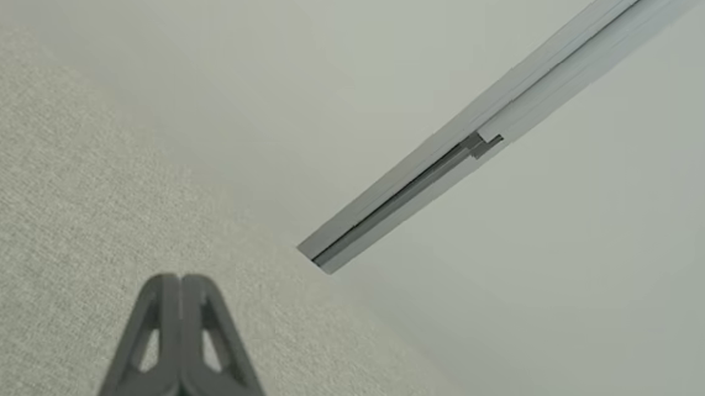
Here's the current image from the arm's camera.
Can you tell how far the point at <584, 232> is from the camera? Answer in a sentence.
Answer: From the lens, the point at <584, 232> is about 82.9 cm away.
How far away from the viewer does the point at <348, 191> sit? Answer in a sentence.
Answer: From where the picture was taken, the point at <348, 191> is about 77.4 cm away.
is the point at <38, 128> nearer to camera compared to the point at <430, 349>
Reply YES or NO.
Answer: YES
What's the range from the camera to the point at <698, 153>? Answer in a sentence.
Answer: As far as I can tell, the point at <698, 153> is 79.2 cm from the camera.
